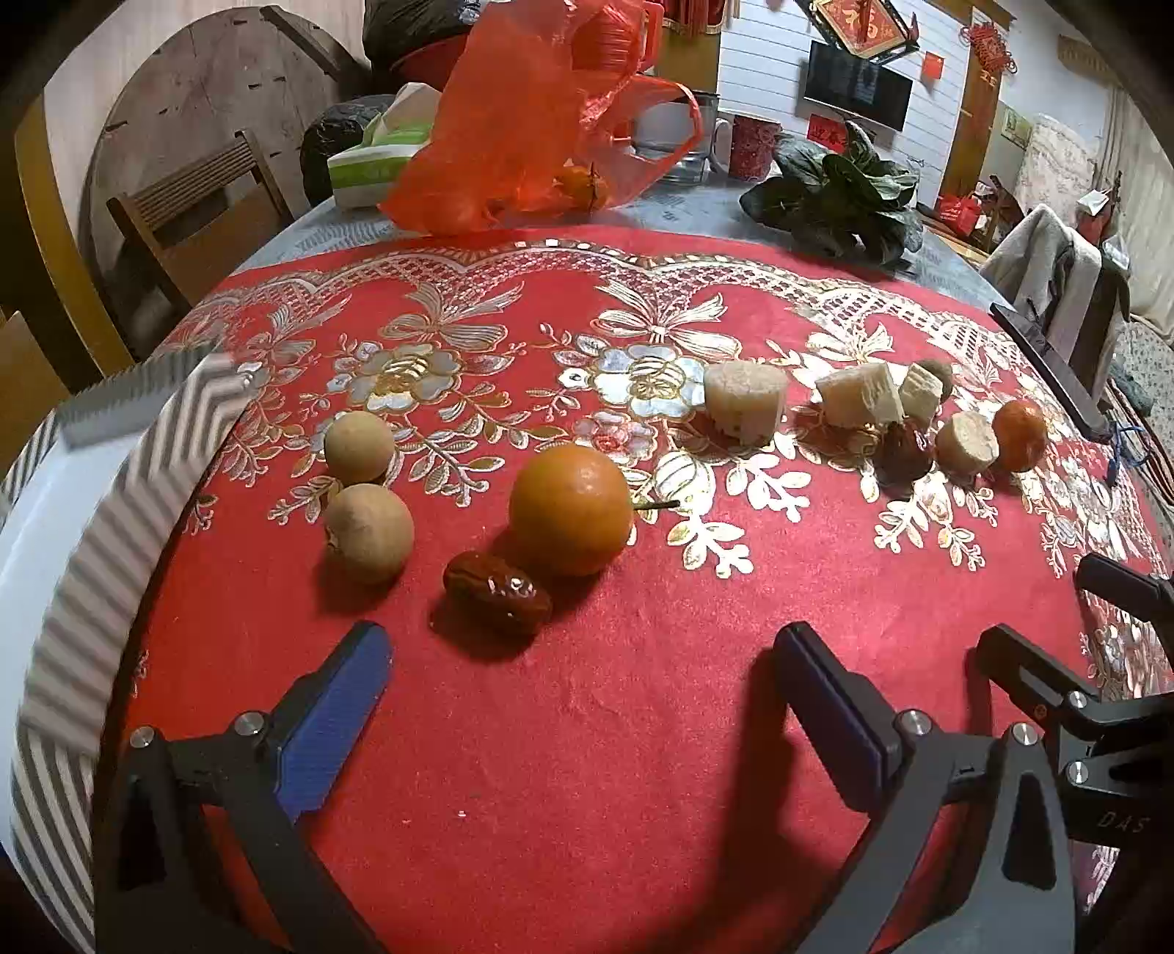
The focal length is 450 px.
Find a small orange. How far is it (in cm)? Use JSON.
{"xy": [569, 501], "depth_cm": 10.5}
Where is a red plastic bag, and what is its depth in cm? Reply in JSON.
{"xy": [491, 133], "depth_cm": 21.9}
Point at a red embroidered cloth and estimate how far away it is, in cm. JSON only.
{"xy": [609, 787], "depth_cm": 9.1}
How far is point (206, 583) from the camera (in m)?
0.12
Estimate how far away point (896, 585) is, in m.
0.12
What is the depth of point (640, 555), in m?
0.13
